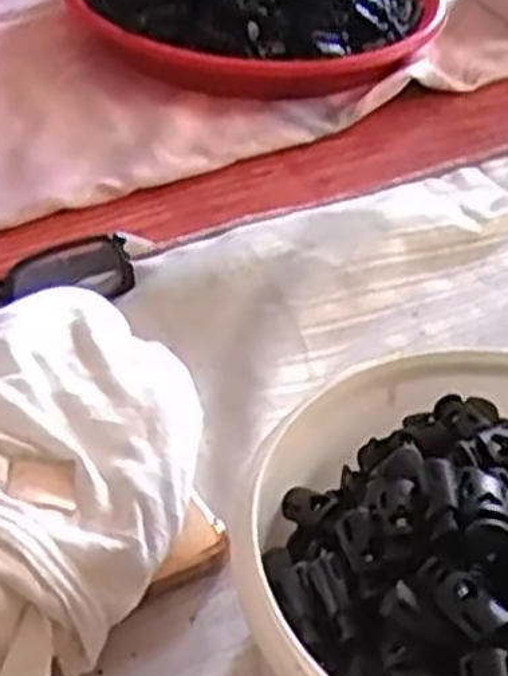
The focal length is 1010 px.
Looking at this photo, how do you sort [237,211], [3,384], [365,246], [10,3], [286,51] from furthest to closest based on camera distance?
[10,3]
[286,51]
[237,211]
[365,246]
[3,384]

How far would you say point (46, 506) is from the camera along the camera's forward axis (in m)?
0.322

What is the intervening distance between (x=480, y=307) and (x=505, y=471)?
183mm

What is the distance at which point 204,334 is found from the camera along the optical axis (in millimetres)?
452

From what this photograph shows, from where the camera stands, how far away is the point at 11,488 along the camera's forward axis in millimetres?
326

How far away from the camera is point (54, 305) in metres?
0.392

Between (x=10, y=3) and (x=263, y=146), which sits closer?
(x=263, y=146)

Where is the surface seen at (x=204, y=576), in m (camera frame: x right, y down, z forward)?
(-0.018, 0.085, 0.354)

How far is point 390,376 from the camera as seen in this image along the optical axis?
1.111 feet

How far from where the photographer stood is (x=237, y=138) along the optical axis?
23.57 inches

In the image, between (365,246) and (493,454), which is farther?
(365,246)

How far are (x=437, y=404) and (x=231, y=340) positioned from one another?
0.422 ft

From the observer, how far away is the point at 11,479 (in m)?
0.328

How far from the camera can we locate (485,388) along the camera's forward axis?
34.7 cm

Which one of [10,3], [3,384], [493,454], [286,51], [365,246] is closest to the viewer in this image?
[493,454]

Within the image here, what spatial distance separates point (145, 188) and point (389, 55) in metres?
0.193

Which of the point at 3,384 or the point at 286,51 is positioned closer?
the point at 3,384

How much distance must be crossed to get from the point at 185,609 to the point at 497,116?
0.416 meters

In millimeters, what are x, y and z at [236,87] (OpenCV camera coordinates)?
(-11, -152, 626)

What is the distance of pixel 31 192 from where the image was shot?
536mm

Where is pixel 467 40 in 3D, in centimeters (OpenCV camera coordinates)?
(14.7, -20.3, 70.7)

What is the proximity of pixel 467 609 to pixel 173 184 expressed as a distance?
0.348 metres

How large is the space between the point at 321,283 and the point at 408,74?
21.9 centimetres
